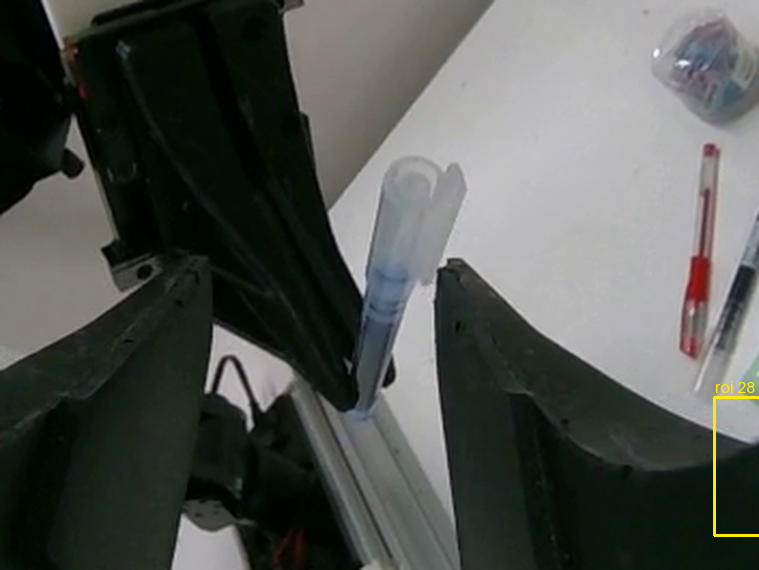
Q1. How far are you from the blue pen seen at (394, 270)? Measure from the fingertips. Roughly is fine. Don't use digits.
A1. three centimetres

